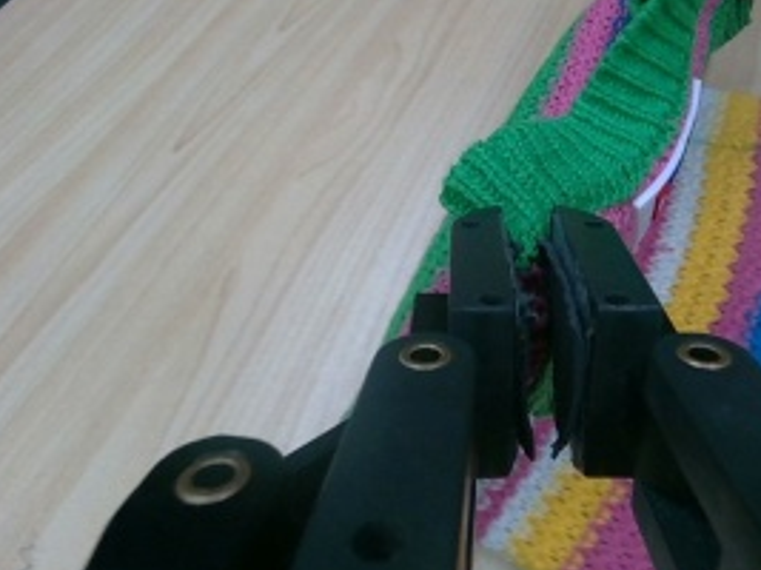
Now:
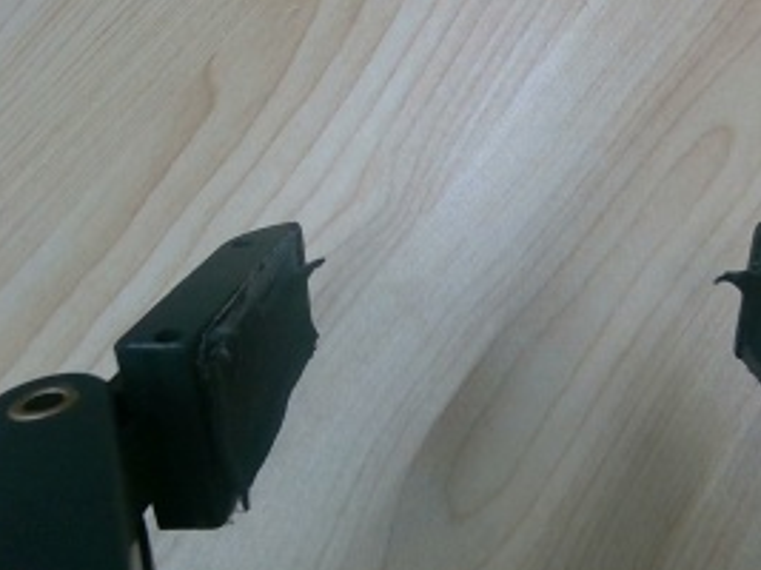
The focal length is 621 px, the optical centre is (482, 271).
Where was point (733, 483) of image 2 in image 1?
out of view
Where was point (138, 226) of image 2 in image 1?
out of view
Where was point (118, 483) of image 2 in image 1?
on the gripper
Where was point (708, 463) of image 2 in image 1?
out of view
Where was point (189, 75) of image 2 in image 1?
out of view
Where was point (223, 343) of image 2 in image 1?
on the gripper
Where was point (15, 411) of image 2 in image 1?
on the gripper
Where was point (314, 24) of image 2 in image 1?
out of view
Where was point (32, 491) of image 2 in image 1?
on the gripper
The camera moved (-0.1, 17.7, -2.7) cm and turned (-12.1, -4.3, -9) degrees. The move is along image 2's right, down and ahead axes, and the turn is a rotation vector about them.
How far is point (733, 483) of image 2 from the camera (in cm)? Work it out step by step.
Match in image 1: out of view, so can't triangulate
Depth ≈ 11.9 cm
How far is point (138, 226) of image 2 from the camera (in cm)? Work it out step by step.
Match in image 1: out of view, so can't triangulate
Depth ≈ 16.1 cm
